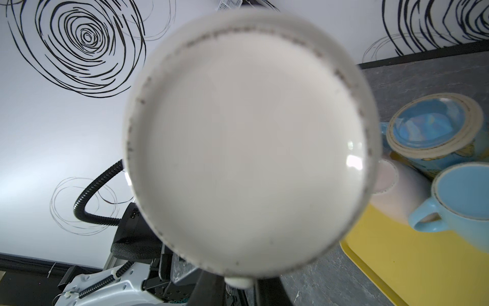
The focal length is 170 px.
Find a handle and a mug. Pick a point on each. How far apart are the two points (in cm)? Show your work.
Handle: pixel (433, 226), depth ≈ 24.0 cm
Mug: pixel (401, 187), depth ≈ 22.4 cm
Gap across the image ≈ 8.2 cm
Depth gap = 24.0 − 22.4 = 1.6 cm
Distance = √(gap across the image² + depth gap²) = √(8.2² + 1.6²) = 8.4 cm
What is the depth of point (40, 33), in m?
0.45
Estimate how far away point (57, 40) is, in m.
0.46
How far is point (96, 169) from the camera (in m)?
0.56
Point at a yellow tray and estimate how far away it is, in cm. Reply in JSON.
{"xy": [426, 269], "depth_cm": 24.1}
